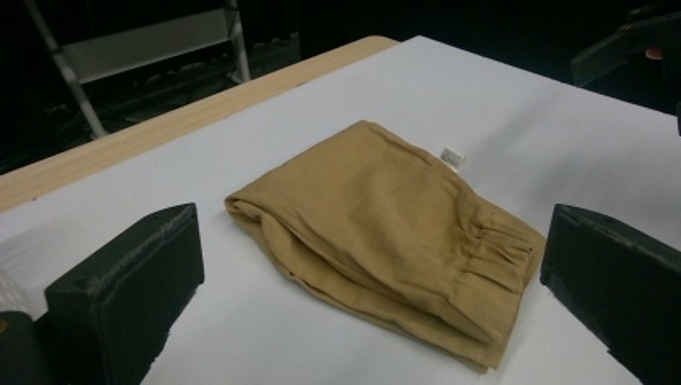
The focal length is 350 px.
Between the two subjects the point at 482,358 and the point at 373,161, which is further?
the point at 373,161

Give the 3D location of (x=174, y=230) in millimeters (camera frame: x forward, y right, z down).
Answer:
(76, -36, 8)

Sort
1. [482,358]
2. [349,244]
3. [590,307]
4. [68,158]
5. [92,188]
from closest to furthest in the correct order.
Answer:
[590,307] → [482,358] → [349,244] → [92,188] → [68,158]

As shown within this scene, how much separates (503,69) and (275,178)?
418mm

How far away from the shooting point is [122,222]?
29.7cm

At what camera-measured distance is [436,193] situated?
0.969ft

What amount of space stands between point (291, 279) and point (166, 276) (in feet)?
0.610

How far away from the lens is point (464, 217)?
0.272m

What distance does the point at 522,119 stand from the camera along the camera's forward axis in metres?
0.429

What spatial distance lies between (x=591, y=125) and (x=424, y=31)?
0.738 metres

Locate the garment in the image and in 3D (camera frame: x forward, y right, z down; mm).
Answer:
(378,233), at (259, 28, 30)

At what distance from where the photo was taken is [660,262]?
0.201 ft

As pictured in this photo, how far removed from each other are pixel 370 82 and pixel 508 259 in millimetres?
337

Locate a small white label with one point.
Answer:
(452,154)

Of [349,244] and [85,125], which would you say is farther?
[85,125]

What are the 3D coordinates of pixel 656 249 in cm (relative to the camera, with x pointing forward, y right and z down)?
(6.4, 5.9, 1.1)

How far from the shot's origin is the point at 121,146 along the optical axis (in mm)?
410

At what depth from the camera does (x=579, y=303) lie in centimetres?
7.6

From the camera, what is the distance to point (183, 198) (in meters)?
0.319
